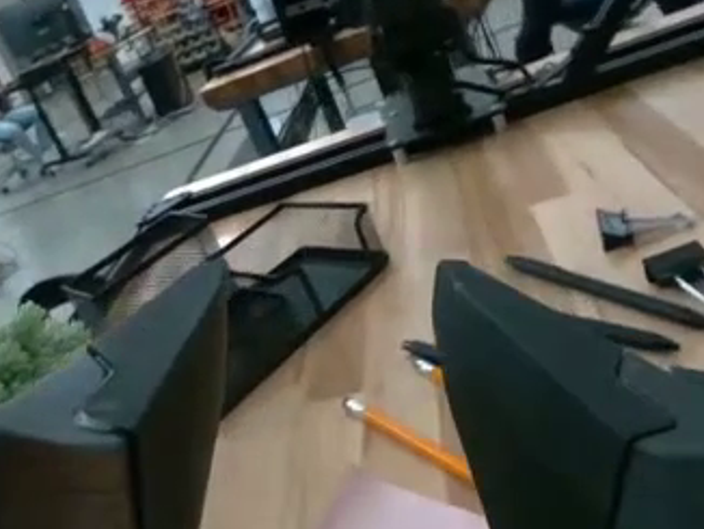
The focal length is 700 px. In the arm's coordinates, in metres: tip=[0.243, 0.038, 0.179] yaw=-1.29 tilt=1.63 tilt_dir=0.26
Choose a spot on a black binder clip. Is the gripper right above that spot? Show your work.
Black binder clip: pixel (681, 268)
Where the gripper would land: below the image
Offset right in the image ≈ 0.153 m
Offset up in the image ≈ 0.264 m
Image right, in the arm's axes = (cos(yaw), sin(yaw)) = (cos(-1.29), sin(-1.29)) = (0.277, -0.961)
Image up, in the arm's axes = (-sin(yaw), cos(yaw)) = (0.961, 0.277)
Move = offset right × image right + offset up × image up = 0.153 × (0.277, -0.961) + 0.264 × (0.961, 0.277) = (0.296, -0.074) m
New position = tip + move = (0.243, 0.038) + (0.296, -0.074) = (0.539, -0.036) m
Length of the move = √(0.296² + (-0.074)²) = 0.305 m
Lined up (within 0.02 m)? 0.305 ≥ 0.02, so no
